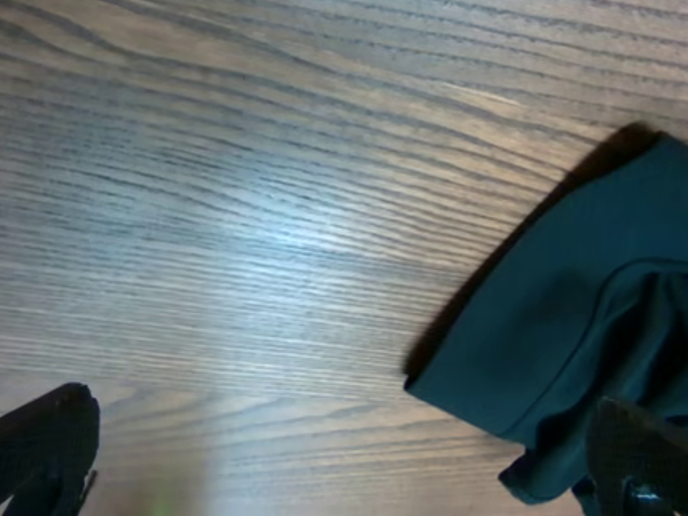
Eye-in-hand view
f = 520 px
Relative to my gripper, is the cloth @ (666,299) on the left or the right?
To reach the cloth @ (666,299), the hand has to go right.
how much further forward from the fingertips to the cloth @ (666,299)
Along where the gripper points, the separation between its tips and the cloth @ (666,299) is 0.116 m.
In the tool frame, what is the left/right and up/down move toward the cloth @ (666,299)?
To center the cloth @ (666,299) on the tool axis, the gripper moves 0.138 m to the right and 0.053 m down.
